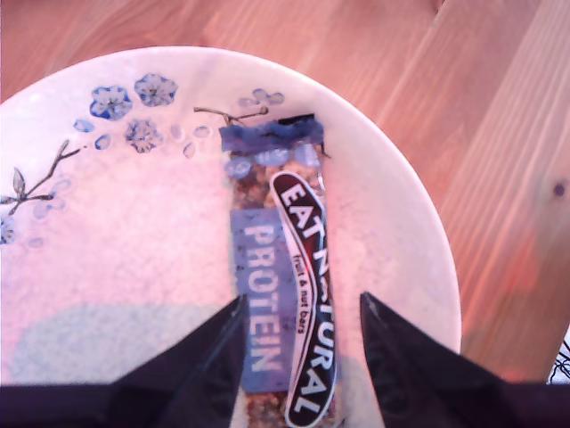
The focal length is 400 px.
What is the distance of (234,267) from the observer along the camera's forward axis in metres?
0.154

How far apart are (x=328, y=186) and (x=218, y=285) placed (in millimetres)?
62

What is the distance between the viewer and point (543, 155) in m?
0.206

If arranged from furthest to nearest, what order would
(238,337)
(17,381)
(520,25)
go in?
(520,25)
(17,381)
(238,337)

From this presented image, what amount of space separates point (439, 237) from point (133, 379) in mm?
117

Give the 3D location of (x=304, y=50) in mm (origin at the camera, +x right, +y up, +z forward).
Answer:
(6, 82, 197)

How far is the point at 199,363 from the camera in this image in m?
0.088

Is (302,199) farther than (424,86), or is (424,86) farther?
(424,86)

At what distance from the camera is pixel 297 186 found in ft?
0.505

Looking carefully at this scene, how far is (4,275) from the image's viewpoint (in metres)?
0.152

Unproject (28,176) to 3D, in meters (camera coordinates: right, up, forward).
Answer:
(-0.099, 0.016, 0.152)

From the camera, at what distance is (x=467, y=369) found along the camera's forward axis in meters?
0.083

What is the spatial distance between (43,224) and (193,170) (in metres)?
0.061

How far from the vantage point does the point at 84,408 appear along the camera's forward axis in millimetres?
54

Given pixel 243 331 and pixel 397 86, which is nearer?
pixel 243 331

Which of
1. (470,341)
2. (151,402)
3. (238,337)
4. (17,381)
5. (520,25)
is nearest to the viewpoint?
(151,402)

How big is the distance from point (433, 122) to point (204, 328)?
0.153 metres

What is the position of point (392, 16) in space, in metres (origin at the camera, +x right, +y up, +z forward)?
(0.051, 0.103, 0.206)

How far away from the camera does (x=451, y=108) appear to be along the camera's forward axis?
0.666ft

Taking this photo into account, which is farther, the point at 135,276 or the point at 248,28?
the point at 248,28

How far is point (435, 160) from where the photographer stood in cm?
19.8

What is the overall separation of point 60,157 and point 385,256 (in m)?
0.134

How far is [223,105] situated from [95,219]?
0.069 m
